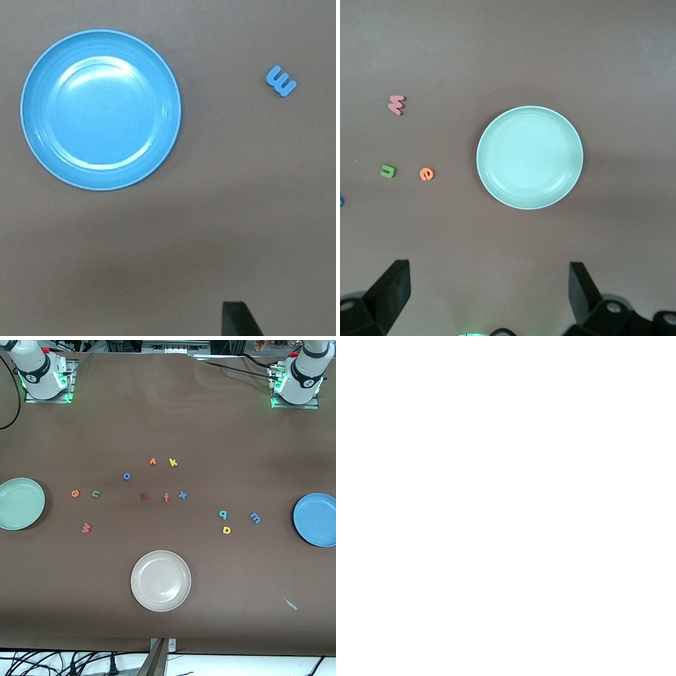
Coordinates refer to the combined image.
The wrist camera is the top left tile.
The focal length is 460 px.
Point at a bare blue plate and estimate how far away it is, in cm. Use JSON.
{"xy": [102, 110], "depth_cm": 58.2}
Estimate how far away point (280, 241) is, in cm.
59.8
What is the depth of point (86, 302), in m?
0.612
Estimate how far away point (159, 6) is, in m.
0.575
